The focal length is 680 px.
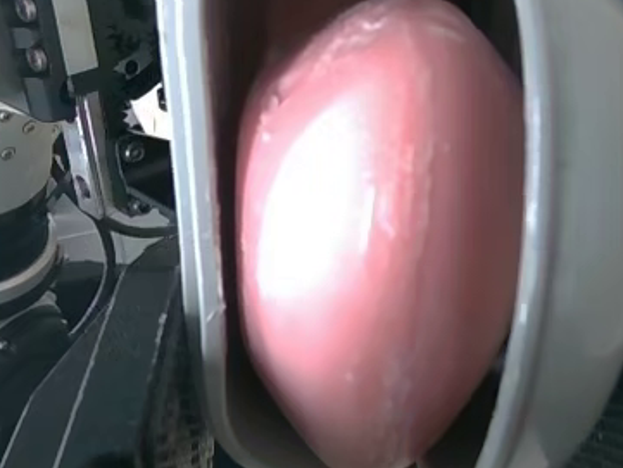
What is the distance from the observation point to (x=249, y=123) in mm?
62

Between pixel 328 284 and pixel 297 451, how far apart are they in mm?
23

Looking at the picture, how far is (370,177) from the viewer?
0.178 feet

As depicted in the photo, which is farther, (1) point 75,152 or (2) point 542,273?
(1) point 75,152

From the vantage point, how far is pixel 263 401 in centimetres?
7.0

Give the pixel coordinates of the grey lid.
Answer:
(580, 151)

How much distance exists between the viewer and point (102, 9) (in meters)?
0.14

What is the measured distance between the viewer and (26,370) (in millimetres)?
328

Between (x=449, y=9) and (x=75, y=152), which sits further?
(x=75, y=152)

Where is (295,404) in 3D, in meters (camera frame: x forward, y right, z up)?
(0.062, -0.001, -0.015)

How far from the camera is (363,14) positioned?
0.06 metres

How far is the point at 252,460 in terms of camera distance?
7.0cm

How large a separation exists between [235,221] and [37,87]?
91 millimetres

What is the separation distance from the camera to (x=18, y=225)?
28.3 cm

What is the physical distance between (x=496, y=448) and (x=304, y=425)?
17mm

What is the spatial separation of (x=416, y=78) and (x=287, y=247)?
0.02 m

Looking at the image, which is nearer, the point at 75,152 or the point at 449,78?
the point at 449,78

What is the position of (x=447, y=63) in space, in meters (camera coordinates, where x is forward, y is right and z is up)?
(0.055, 0.011, 0.014)
